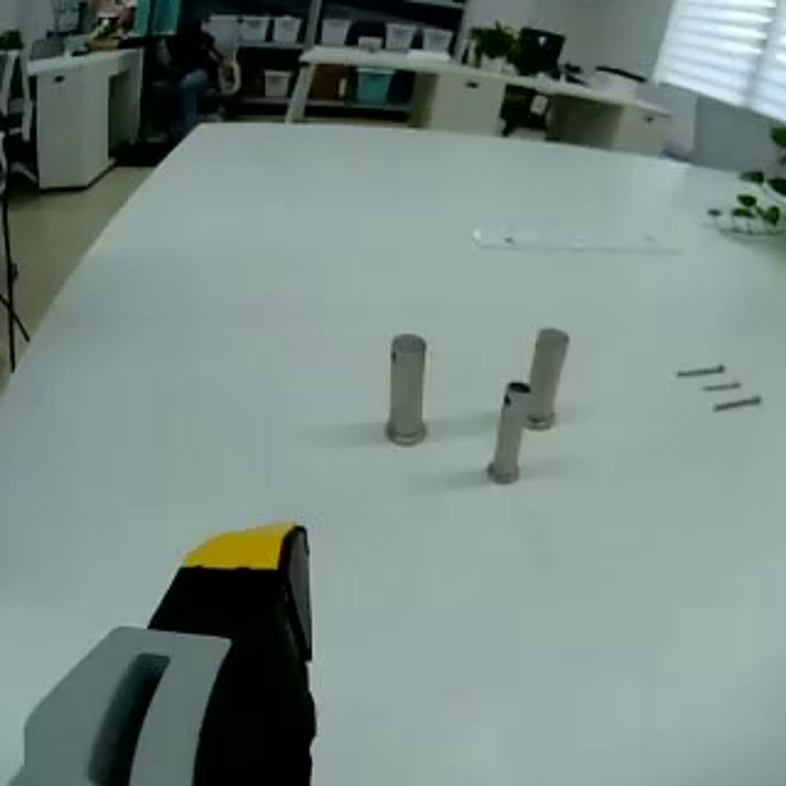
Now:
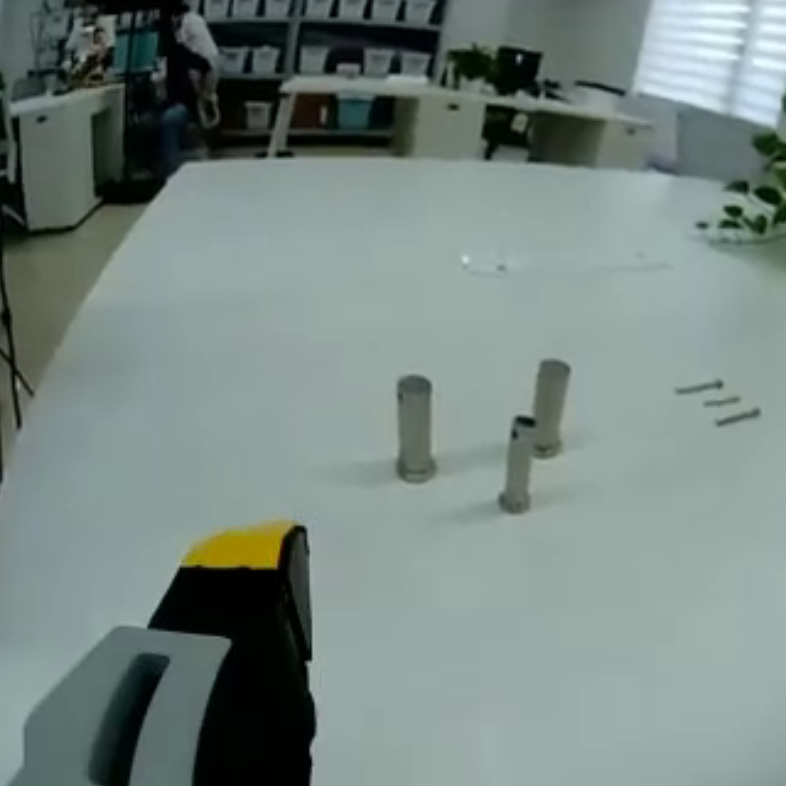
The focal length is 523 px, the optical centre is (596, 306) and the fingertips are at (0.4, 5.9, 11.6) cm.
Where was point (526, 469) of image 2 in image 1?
[517, 439]
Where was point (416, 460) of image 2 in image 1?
[406, 423]
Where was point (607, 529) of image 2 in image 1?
[599, 502]
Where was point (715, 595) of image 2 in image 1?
[706, 575]
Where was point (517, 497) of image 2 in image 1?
[506, 467]
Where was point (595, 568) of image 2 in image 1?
[584, 540]
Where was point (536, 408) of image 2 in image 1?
[532, 378]
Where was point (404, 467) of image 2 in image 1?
[393, 430]
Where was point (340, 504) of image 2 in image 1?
[329, 466]
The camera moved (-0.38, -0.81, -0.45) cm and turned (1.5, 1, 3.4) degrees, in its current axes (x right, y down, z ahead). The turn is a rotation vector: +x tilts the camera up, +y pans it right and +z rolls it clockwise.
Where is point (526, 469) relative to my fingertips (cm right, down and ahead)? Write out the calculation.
Match in image 1: (517, 439)
Lens distortion: too large to triangulate
Estimated depth ~ 27.5 cm
Right of the camera ~ -3.8 cm
Down from the camera ~ 8.9 cm
From the fingertips = (right, down, depth) - fingertips = (-3.8, 8.9, 27.5) - (0.4, 5.9, 11.6) = (-4.2, 3.0, 15.9) cm
Between the fingers? no
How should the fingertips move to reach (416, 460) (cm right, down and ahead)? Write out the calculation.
Match in image 1: (406, 423)
Lens distortion: too large to triangulate
Estimated depth ~ 28.4 cm
Right of the camera ~ -10.6 cm
Down from the camera ~ 9.0 cm
From the fingertips = (right, down, depth) - fingertips = (-10.6, 9.0, 28.4) - (0.4, 5.9, 11.6) = (-11.0, 3.1, 16.8) cm
Between the fingers? no
